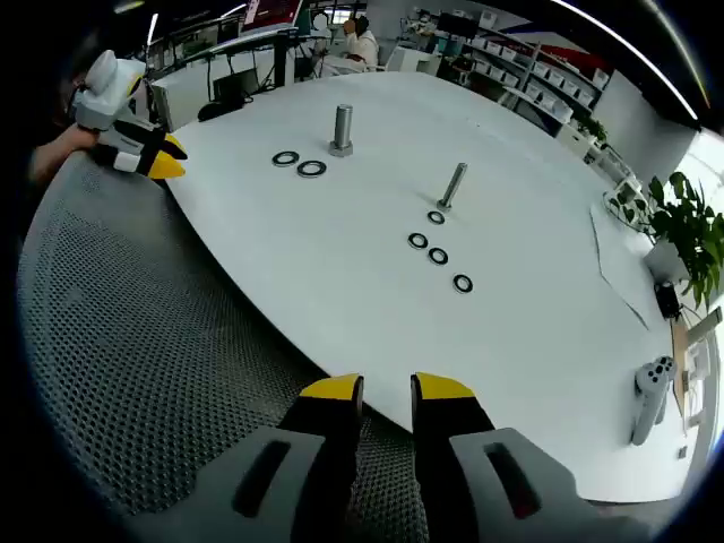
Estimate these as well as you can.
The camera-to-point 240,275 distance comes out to 177 mm.
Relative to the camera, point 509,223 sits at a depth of 272 mm.
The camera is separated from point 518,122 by 650 mm.
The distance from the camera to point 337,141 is 274 mm.
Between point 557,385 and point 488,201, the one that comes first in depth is point 557,385.
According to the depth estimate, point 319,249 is 203 mm from the camera.
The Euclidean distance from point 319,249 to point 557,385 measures 263 mm.
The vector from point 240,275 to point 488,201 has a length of 301 mm.
